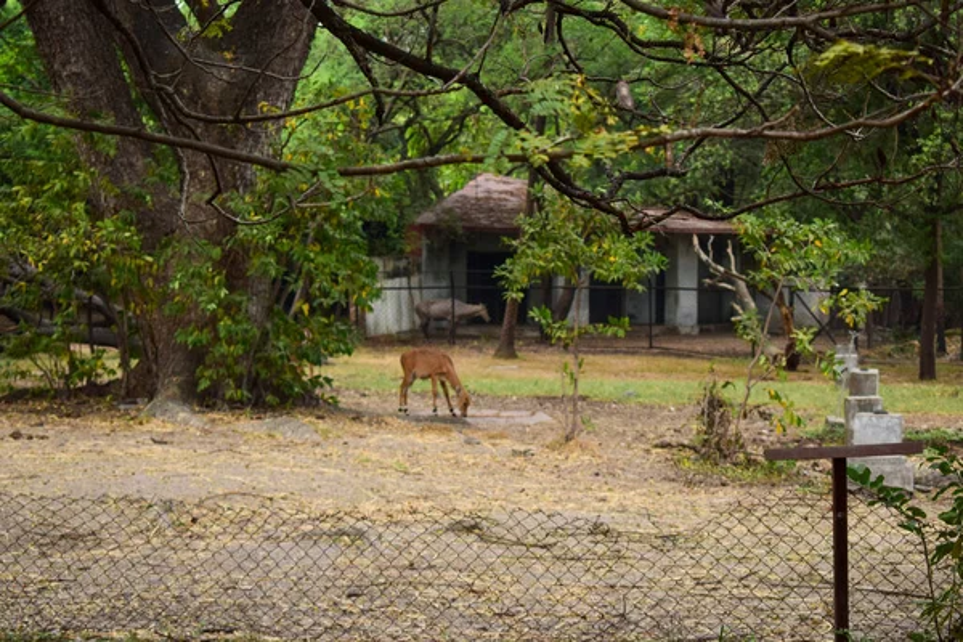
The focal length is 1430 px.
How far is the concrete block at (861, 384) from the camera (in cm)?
1404.7
